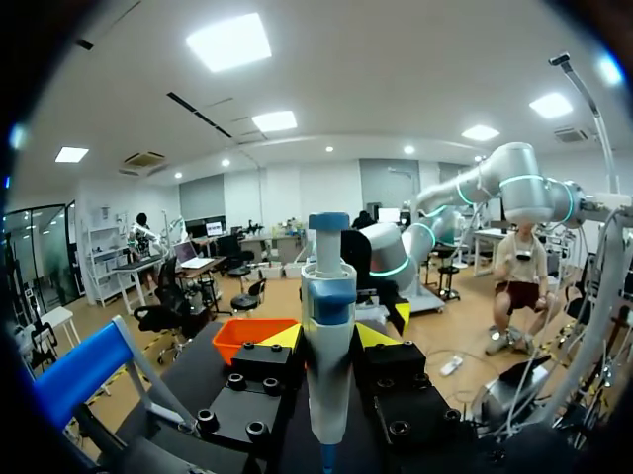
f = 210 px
(1) Verify: the point at (377, 117) has smaller depth from the camera than the point at (205, 151).
Solution: Yes.
(2) If you measured straight from the point at (178, 245) to the point at (205, 151) with a ruler, what would you get? Round it.
Solution: About 2.5 metres.
(3) Relative to the camera, is the point at (446, 380) nearer than the point at (461, 115)?
Solution: Yes.
(4) Which is farther away in this picture, the point at (441, 142) or the point at (209, 241)?
Solution: The point at (209, 241).
(5) Determine whether the point at (178, 245) is positioned at a distance of less than 4 metres from the camera.
Solution: Yes.
